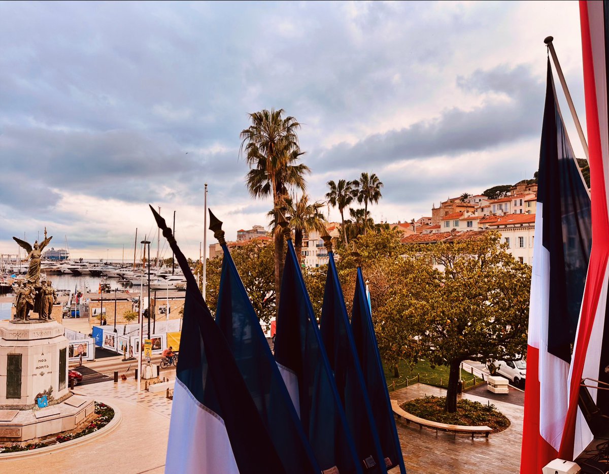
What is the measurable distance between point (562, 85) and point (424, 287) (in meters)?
12.8

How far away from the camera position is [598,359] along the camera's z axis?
18.3ft

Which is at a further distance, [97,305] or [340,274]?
[97,305]

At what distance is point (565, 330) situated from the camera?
19.4ft

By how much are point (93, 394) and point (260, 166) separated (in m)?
15.4

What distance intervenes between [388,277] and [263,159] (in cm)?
971

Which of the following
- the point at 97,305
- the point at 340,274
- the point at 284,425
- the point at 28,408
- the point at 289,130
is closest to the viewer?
the point at 284,425

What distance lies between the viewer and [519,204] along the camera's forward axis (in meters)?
70.0

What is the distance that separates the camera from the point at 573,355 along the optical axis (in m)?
5.19

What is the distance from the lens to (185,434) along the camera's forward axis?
470cm

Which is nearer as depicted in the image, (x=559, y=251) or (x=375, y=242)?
(x=559, y=251)

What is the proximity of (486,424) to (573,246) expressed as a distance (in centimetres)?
1313

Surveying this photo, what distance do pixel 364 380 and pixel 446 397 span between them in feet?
41.1

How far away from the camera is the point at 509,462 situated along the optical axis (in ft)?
42.2

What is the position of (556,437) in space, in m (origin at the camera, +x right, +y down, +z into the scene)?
(3.60, 2.86, 5.71)

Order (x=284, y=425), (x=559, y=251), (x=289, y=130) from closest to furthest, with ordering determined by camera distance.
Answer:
(x=284, y=425), (x=559, y=251), (x=289, y=130)

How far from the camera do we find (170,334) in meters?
32.2

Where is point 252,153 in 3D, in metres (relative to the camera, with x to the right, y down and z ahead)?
(-2.69, -4.31, 20.67)

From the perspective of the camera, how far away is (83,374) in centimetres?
2680

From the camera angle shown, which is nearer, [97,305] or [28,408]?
[28,408]

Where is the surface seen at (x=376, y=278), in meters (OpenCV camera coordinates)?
(4.29, 2.50, 23.88)

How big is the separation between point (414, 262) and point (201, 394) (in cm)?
1559

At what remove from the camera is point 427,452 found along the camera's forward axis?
1376 centimetres
